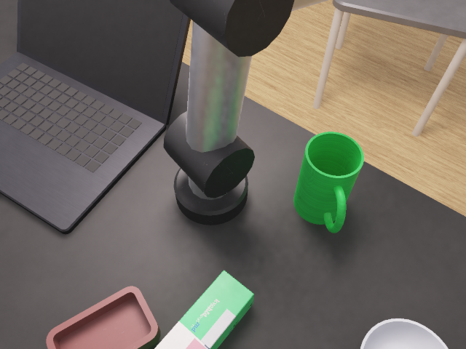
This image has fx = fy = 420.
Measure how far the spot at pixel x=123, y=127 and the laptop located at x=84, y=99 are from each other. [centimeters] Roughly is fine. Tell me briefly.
About 9 cm apart.
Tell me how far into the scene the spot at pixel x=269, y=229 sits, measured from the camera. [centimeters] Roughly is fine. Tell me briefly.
About 56 cm.
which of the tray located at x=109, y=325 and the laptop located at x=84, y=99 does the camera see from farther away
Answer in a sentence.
The laptop, it's more distant.
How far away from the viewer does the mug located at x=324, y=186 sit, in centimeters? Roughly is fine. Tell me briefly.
Somewhere near 49 cm.
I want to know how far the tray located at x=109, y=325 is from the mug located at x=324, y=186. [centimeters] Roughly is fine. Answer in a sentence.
My estimate is 30 cm.
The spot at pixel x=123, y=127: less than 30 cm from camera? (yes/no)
No
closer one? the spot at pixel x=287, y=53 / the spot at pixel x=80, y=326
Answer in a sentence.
Pretty sure it's the spot at pixel x=80, y=326.
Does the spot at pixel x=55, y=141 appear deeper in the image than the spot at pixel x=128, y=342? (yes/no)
Yes
